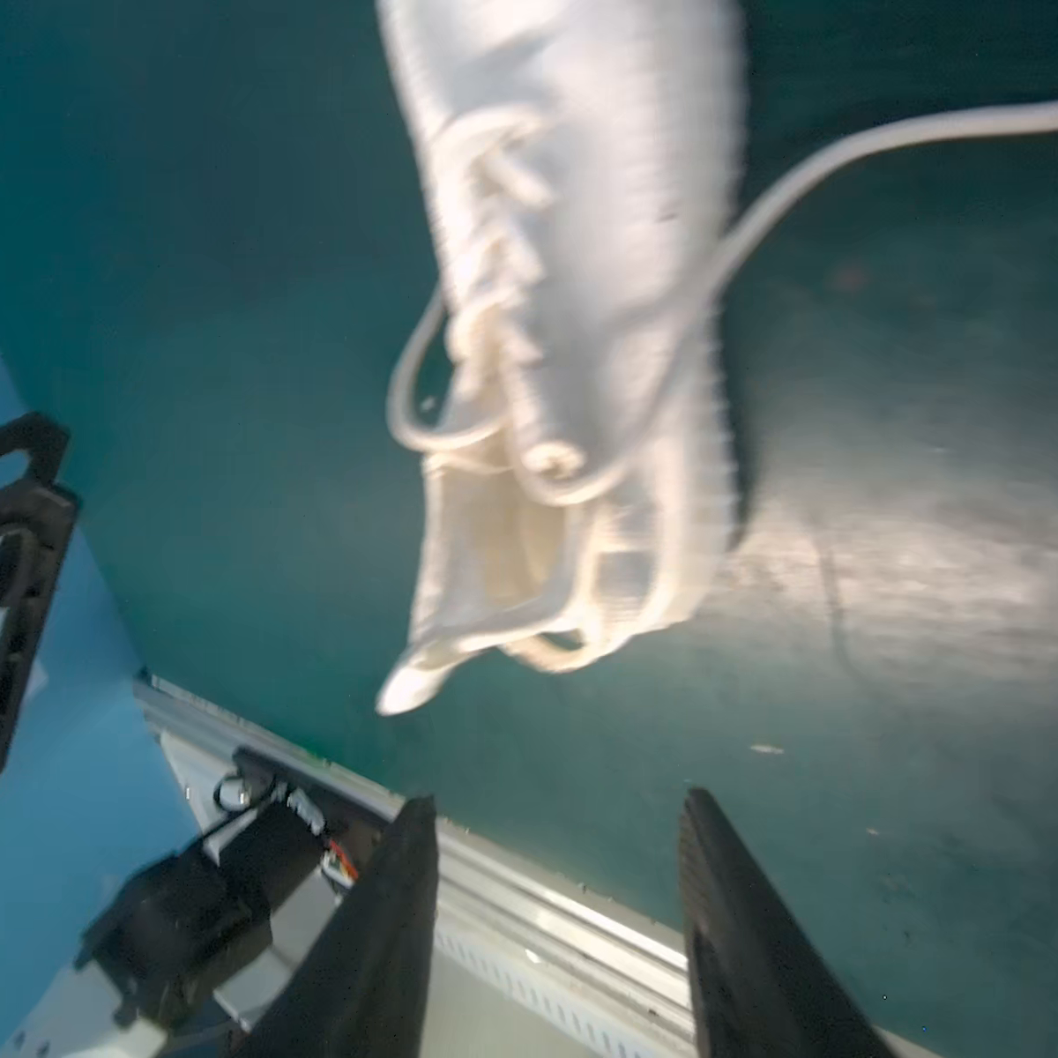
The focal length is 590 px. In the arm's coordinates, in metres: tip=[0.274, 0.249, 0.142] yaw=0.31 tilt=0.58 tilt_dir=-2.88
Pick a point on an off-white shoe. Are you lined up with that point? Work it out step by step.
Off-white shoe: pixel (573, 104)
Where the gripper would land: (762, 497)
Gap right in the image ~ -0.050 m
Gap up in the image ~ 0.102 m
Image right, in the arm's axes = (cos(yaw), sin(yaw)) = (cos(0.31), sin(0.31)) = (0.952, 0.305)
Image up, in the arm's axes = (-sin(yaw), cos(yaw)) = (-0.305, 0.952)
Move = gap right * image right + gap up * image up = -0.050 * (0.952, 0.305) + 0.102 * (-0.305, 0.952) = (-0.079, 0.082) m
New position = tip + move = (0.274, 0.249) + (-0.079, 0.082) = (0.195, 0.331) m
Length of the move = sqrt((-0.079)**2 + 0.082**2) = 0.114 m
Lined up (within 0.02 m)? 0.114 >= 0.02, so no
